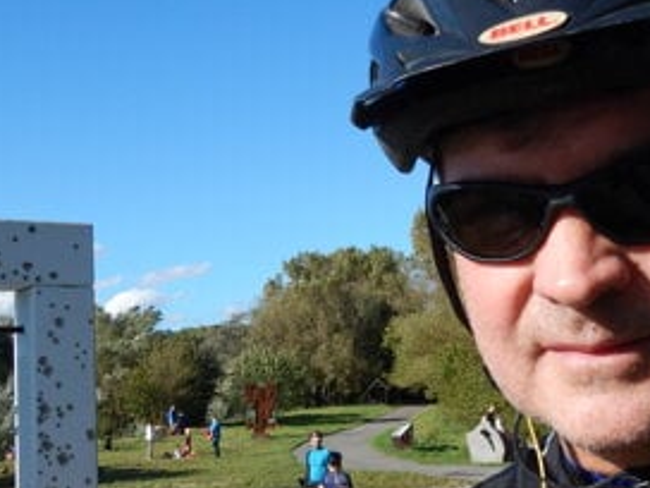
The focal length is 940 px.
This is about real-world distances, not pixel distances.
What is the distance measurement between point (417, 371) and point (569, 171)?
115 ft

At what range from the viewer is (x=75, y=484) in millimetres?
14582

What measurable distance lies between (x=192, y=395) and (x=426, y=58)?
1920 inches

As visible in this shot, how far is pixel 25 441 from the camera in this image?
1436 cm

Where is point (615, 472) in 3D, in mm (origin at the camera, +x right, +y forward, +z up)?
(447, 1473, -354)

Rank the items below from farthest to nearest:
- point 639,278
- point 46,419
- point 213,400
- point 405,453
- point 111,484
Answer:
point 213,400 → point 405,453 → point 111,484 → point 46,419 → point 639,278

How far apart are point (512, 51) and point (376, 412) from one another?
175 feet

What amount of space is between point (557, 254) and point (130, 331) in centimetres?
5168

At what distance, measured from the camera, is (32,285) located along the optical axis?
1442 cm

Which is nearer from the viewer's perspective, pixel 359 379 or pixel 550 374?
pixel 550 374

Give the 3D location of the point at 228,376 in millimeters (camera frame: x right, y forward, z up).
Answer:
(-5473, 52620, -7494)

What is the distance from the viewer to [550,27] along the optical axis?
56.4 inches

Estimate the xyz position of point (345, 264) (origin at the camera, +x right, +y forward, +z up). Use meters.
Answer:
(1.44, 69.76, -1.55)

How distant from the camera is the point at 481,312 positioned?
151 centimetres

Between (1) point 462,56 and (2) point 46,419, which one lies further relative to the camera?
(2) point 46,419

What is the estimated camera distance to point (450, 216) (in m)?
1.52

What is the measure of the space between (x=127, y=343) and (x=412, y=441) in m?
18.8

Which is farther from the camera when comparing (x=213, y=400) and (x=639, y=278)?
(x=213, y=400)

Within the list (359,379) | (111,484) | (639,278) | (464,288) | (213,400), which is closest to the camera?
(639,278)

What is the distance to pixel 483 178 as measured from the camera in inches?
58.9

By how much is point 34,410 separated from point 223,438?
29116mm

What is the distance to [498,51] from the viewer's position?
1.45m

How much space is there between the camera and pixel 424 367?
1389 inches
